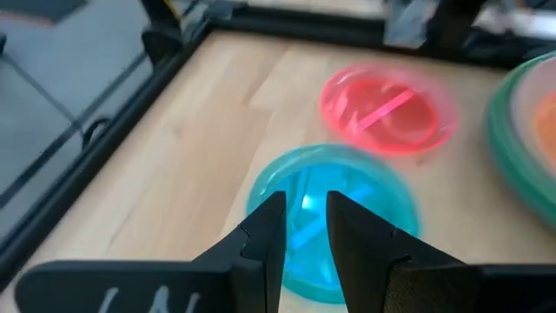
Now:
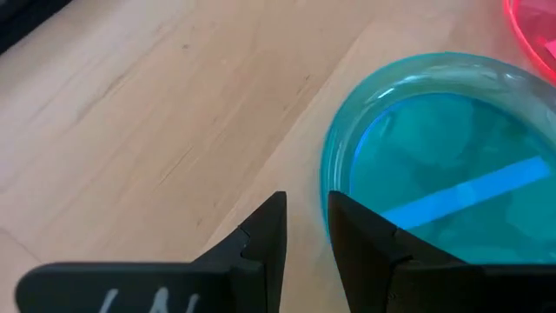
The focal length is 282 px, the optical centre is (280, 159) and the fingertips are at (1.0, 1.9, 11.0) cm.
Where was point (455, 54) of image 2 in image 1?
[308, 146]
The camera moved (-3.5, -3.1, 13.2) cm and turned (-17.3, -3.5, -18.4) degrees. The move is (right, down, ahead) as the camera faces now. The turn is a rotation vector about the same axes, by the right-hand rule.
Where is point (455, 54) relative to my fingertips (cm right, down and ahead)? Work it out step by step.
Same point in image 1: (308, 146)
Lens distortion: small
Without the rotation = (308, 146) rotated by (17.3, 3.5, 18.4) degrees = (345, 71)
Shift in x = 345 - 455 = -110 px
Pixels from centre = 345 - 280 = 65 px
Depth = (focal length · move right - pixels from centre · move ahead) / shift = (282 · (-3.5) - 65 · 13.2) / (-110) = (-987 - 858) / (-110) = -1845 / (-110) = 16.8 cm
Right of the camera ≈ 10.6 cm
Down from the camera ≈ -6.3 cm
From the fingertips = (right, down, depth) - fingertips = (10.6, -6.3, 16.8) - (1.0, 1.9, 11.0) = (9.6, -8.2, 5.8) cm
Is that point where the fingertips would close? no
